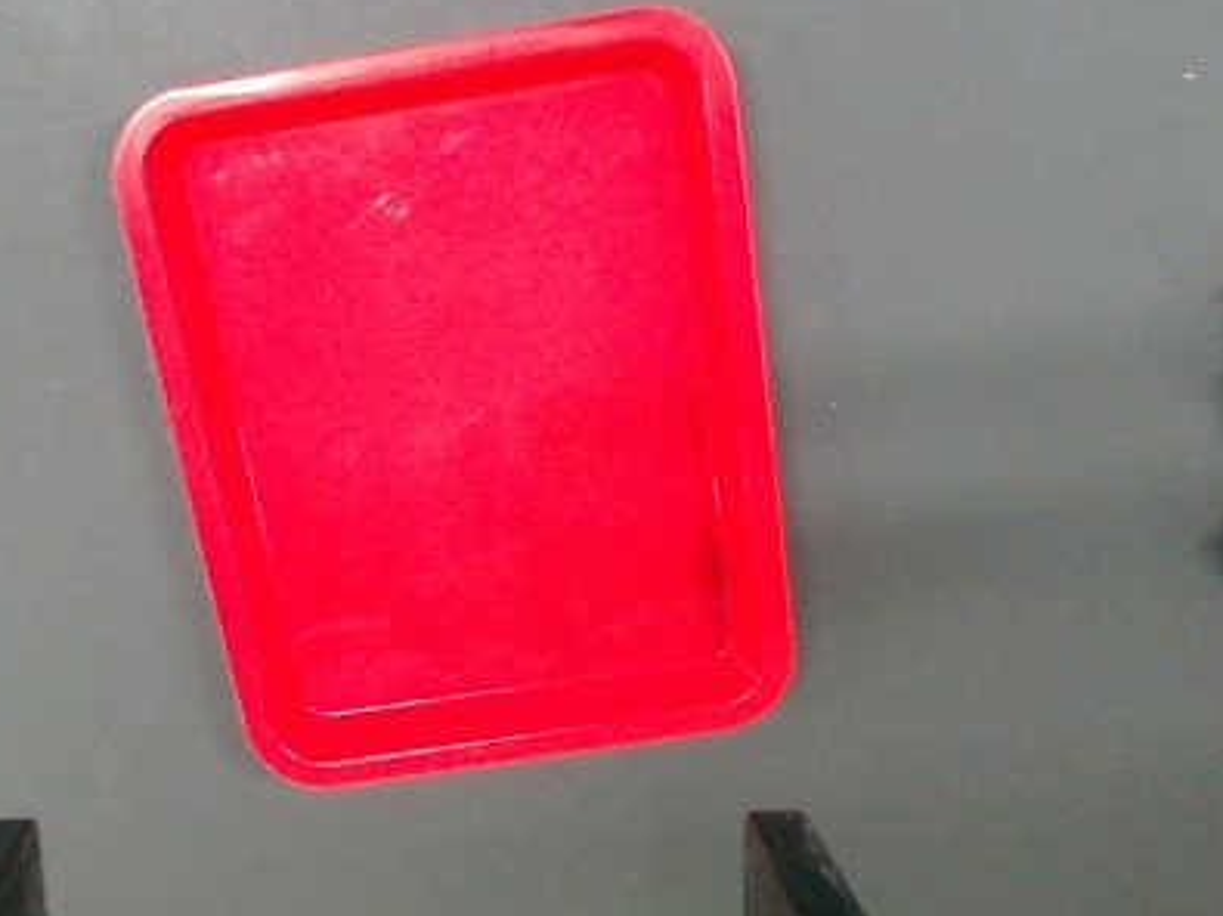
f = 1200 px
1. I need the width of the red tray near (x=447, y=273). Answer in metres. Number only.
0.267
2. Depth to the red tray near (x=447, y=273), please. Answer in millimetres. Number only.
547
